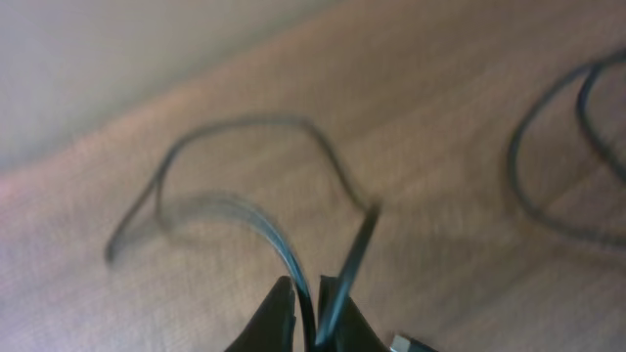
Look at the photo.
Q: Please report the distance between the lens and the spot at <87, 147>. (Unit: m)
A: Approximately 0.239 m
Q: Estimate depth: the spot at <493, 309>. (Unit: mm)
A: Approximately 156 mm
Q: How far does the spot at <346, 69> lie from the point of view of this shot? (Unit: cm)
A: Approximately 25.0 cm
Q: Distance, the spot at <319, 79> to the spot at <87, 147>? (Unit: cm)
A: Approximately 18.5 cm
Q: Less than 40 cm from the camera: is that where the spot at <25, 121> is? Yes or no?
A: Yes
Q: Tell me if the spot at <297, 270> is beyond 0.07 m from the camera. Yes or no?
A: Yes
